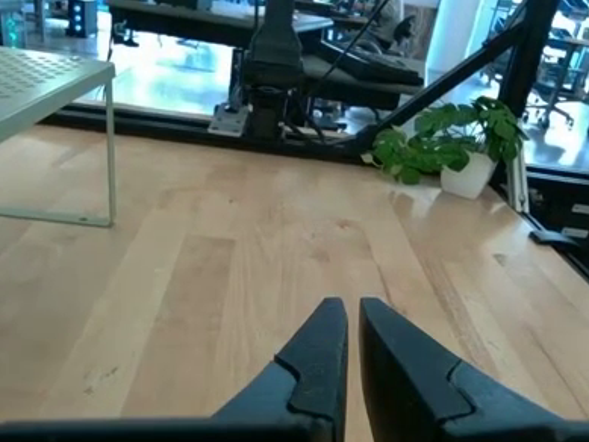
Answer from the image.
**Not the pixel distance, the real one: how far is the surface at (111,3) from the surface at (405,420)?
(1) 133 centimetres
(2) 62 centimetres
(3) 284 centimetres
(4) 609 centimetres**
(1)

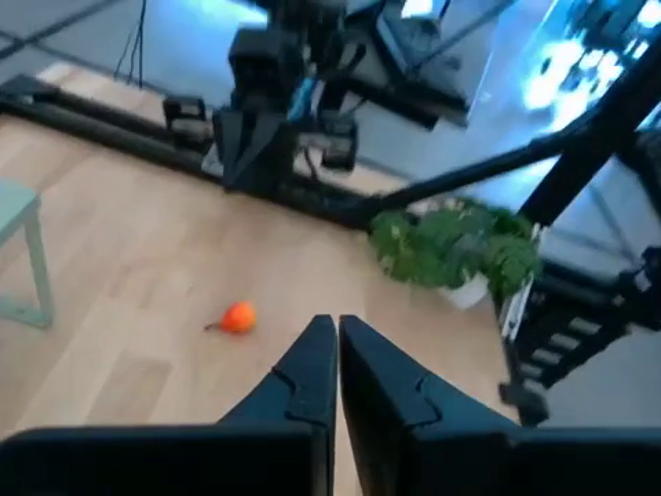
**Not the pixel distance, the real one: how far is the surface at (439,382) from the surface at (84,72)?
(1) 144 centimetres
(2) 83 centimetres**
(2)

